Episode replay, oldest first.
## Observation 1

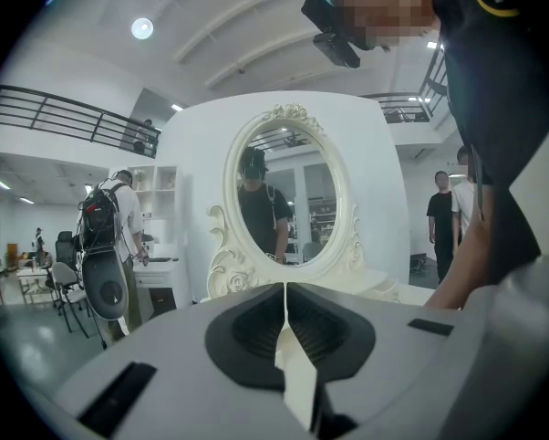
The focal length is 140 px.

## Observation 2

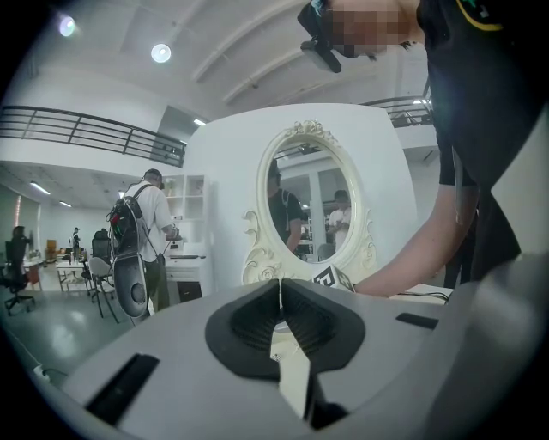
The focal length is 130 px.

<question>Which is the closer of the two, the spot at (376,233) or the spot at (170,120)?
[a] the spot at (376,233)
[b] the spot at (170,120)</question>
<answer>a</answer>
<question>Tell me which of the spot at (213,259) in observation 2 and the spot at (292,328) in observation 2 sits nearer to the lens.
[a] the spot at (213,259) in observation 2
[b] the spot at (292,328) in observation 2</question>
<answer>b</answer>
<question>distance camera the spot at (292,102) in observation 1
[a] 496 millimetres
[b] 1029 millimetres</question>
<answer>b</answer>
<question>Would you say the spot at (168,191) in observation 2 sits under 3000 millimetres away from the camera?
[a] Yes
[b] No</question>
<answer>a</answer>
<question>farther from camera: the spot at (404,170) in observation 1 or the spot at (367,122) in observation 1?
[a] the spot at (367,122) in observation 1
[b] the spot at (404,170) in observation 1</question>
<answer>b</answer>
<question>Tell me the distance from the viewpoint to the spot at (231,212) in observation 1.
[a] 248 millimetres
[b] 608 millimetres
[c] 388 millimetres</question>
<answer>c</answer>
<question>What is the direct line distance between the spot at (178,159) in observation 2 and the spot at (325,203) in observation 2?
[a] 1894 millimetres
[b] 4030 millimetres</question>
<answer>b</answer>
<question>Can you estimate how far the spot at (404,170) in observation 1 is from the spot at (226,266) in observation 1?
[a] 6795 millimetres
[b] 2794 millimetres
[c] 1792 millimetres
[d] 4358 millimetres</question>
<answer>d</answer>
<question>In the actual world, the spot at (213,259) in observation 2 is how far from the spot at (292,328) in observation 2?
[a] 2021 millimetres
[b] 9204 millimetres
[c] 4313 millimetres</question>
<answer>a</answer>
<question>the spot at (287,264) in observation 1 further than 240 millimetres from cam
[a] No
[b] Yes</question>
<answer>b</answer>
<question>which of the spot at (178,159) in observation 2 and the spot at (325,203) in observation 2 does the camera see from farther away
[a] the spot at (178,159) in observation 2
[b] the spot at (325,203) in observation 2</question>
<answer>a</answer>
